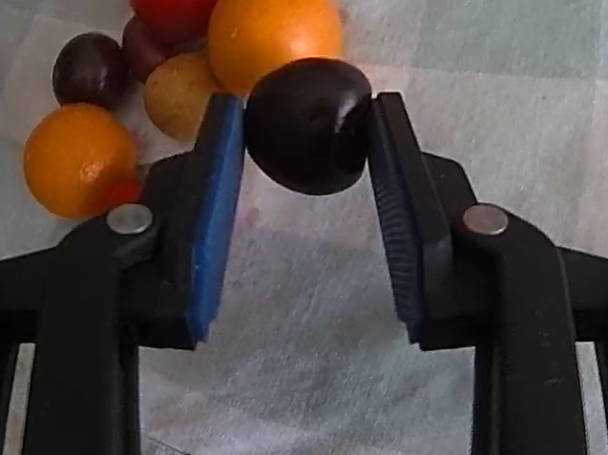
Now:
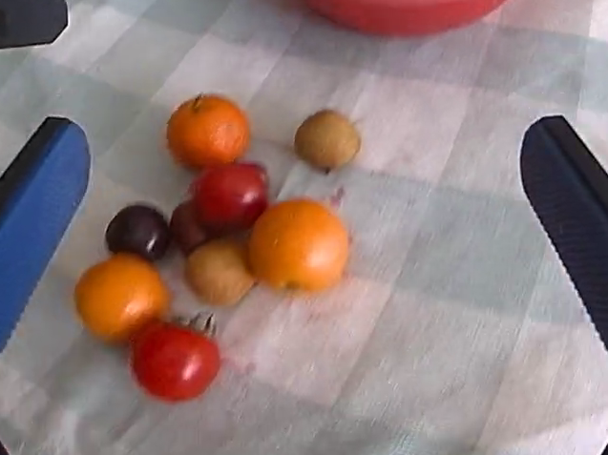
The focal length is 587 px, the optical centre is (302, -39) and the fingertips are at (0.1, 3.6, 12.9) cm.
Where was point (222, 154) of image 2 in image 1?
out of view
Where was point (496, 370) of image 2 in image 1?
[573, 161]
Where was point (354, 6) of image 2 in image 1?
out of view
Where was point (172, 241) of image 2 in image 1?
[129, 73]
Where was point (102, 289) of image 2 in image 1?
[50, 152]
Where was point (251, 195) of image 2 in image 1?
out of view
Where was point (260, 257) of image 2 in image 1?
[220, 59]
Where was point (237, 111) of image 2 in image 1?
out of view
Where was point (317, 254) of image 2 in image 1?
[295, 39]
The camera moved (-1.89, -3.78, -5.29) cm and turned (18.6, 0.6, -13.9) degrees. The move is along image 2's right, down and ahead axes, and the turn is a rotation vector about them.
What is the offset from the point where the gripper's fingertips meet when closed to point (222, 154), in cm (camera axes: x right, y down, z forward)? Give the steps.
Same point in image 1: out of view, so can't triangulate
Depth by eye ≈ 24.3 cm
Right of the camera ≈ -3.5 cm
Down from the camera ≈ 8.3 cm
Offset = (right, down, depth) − fingertips = (-3.5, 8.3, 24.3) − (0.1, 3.6, 12.9) = (-3.6, 4.7, 11.4) cm
Between the fingers? no
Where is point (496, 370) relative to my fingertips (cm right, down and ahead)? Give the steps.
Same point in image 1: (573, 161)
Lens distortion: too large to triangulate
Depth by eye ≈ 15.7 cm
Right of the camera ≈ 6.6 cm
Down from the camera ≈ 14.0 cm
Offset = (right, down, depth) − fingertips = (6.6, 14.0, 15.7) − (0.1, 3.6, 12.9) = (6.5, 10.4, 2.8) cm
Between the fingers? no
